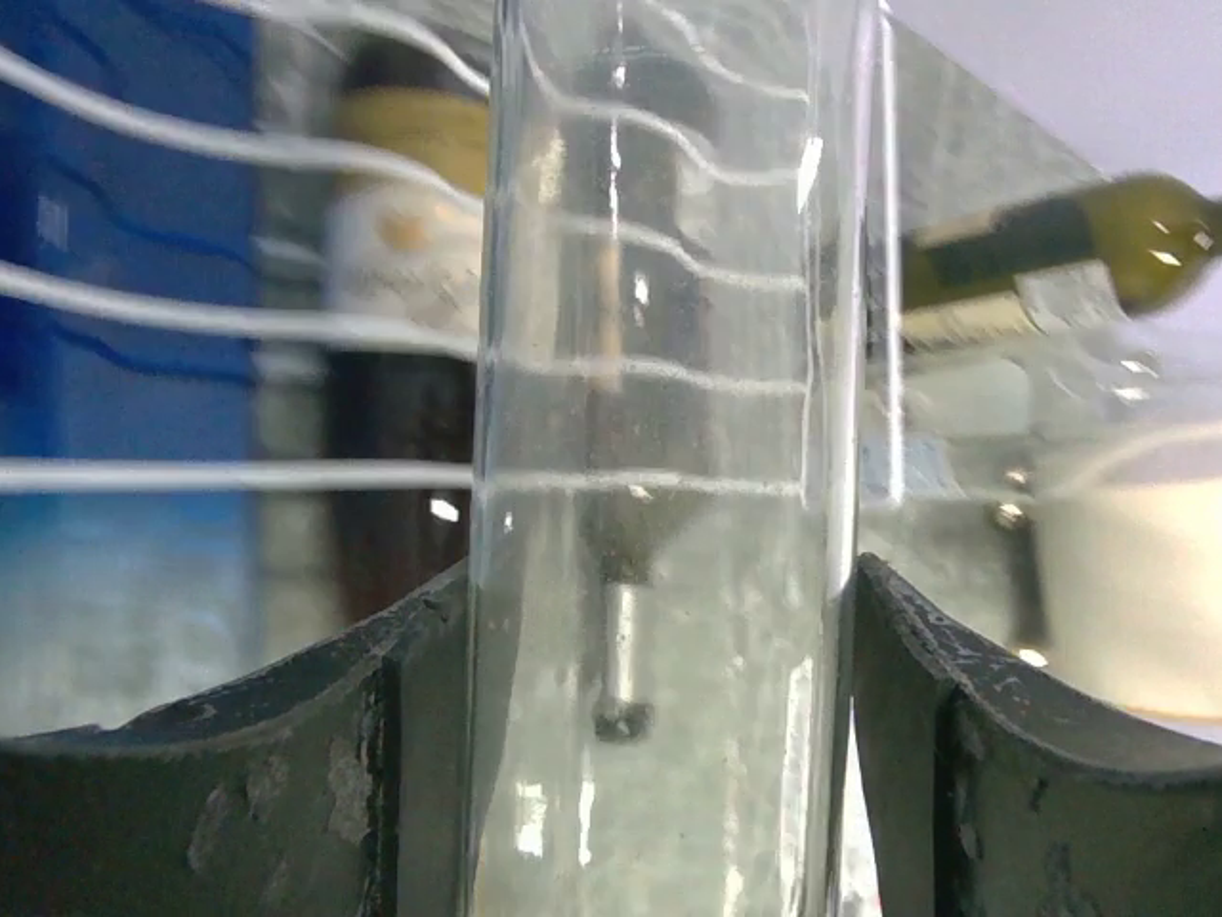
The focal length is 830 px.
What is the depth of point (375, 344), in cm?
25.8
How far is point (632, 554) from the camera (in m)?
0.125
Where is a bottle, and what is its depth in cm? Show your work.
Location: (1138, 230)
Edge pixels: (1141, 174), (1167, 305)
Apparent span = √((1167 − 1141)² + (305 − 174)²) = 134 px
True span ≈ 6.6 cm
Distance from the camera = focal length × true span ÷ apparent span = 830 × 6.6 ÷ 134 = 40.9 cm
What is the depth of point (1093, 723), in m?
0.074
